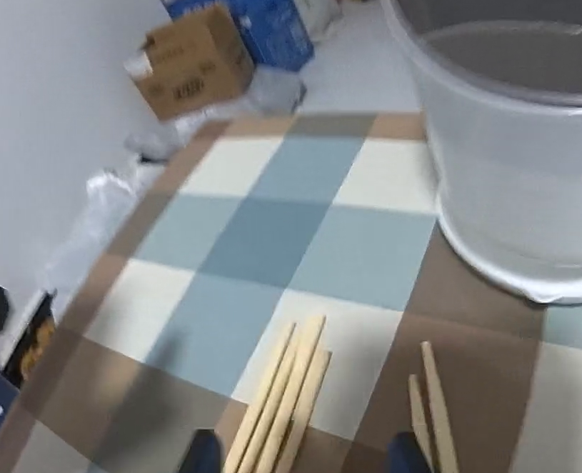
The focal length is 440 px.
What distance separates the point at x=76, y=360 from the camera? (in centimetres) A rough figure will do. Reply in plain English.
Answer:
About 25 cm from the camera.
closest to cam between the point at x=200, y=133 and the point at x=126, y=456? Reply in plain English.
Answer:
The point at x=126, y=456 sits closer.
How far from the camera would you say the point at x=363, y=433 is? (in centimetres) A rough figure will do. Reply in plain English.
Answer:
16 cm or so.
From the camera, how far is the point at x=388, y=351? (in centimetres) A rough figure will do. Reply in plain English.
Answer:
The depth is 18 cm.
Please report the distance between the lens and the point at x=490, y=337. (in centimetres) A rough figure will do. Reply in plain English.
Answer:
Its depth is about 17 cm.
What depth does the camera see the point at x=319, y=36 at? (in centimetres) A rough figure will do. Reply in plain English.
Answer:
142 cm from the camera.
